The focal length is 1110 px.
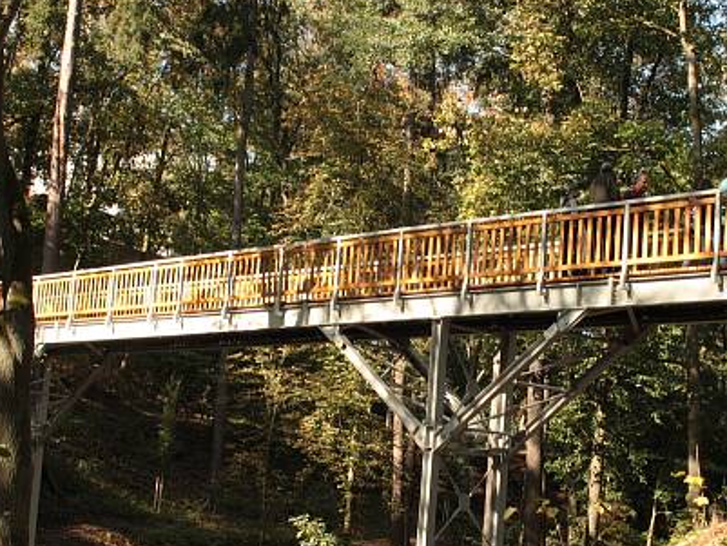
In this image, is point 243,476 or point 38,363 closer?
point 38,363

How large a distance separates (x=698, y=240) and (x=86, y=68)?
23.0m

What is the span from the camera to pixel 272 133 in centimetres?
3389

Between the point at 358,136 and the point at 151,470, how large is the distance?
10.6m

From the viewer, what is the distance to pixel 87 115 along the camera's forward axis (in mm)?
32293

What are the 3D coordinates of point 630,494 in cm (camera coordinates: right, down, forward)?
(603, 500, 2458)

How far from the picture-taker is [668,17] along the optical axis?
20057mm

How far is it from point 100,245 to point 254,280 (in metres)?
19.4

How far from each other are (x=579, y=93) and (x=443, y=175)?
474 cm

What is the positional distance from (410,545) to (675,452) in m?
6.77

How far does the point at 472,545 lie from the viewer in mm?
30904

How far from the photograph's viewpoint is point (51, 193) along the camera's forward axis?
22145mm

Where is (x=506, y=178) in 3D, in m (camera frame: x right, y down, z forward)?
(2.49, -1.63, 19.30)

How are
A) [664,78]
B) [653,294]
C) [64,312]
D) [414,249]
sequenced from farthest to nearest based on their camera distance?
[664,78]
[64,312]
[414,249]
[653,294]

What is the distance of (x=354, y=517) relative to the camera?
28786 millimetres

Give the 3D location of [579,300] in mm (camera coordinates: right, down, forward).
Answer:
(2253, 285, 11487)

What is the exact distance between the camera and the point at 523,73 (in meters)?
20.5

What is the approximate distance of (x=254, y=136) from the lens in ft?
112

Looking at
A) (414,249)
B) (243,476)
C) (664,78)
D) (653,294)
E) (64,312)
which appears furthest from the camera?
(243,476)

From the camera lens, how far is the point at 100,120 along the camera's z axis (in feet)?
104

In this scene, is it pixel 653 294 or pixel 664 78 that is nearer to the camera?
pixel 653 294

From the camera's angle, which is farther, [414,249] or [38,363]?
[38,363]

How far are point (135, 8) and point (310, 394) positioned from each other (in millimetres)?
9848
